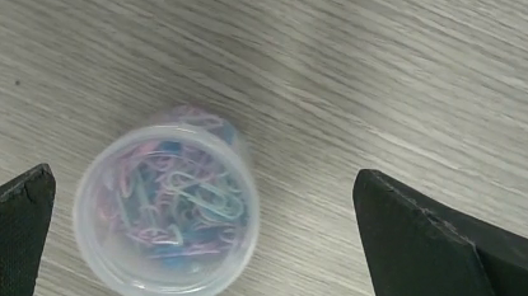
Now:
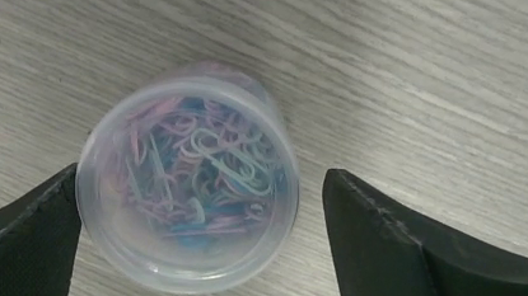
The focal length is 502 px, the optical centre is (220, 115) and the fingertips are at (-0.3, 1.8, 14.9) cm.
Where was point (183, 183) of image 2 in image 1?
[165, 212]
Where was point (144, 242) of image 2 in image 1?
[132, 263]
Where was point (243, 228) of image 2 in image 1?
[216, 249]
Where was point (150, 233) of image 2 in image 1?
[138, 255]
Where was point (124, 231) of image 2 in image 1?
[115, 254]
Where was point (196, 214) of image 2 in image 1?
[175, 238]
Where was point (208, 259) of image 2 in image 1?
[186, 276]
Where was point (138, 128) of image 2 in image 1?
[125, 166]
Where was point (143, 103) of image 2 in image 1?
[129, 145]
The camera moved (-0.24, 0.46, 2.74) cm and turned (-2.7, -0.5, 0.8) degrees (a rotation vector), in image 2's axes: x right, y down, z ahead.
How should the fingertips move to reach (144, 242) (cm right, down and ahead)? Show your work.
In image 1: (132, 263)
Lens distortion: small
Without the rotation = (132, 263) rotated by (2.7, 0.5, -0.8) degrees = (139, 239)
Disparity in x = 139 − 144 = -5 px, too small to triangulate
Depth by eye ≈ 14.0 cm
Right of the camera = (x − centre x) × depth / focal length = (144 − 220) × 14.0 / 502 = -2.1 cm
Down from the camera = (y − centre y) × depth / focal length = (242 − 115) × 14.0 / 502 = 3.5 cm
From the fingertips = (right, down, depth) − fingertips = (-2.1, 3.5, 14.0) − (-0.3, 1.8, 14.9) = (-1.8, 1.7, -0.9) cm
Is that point where the fingertips would close? yes
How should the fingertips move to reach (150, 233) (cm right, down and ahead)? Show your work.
In image 1: (138, 255)
Lens distortion: small
Without the rotation = (138, 255) rotated by (2.7, 0.5, -0.8) degrees = (145, 231)
Disparity in x = 145 − 150 = -5 px, too small to triangulate
Depth by eye ≈ 14.0 cm
Right of the camera = (x − centre x) × depth / focal length = (150 − 220) × 14.0 / 502 = -2.0 cm
Down from the camera = (y − centre y) × depth / focal length = (233 − 115) × 14.0 / 502 = 3.3 cm
From the fingertips = (right, down, depth) − fingertips = (-2.0, 3.3, 14.0) − (-0.3, 1.8, 14.9) = (-1.7, 1.5, -0.9) cm
Is that point where the fingertips would close? yes
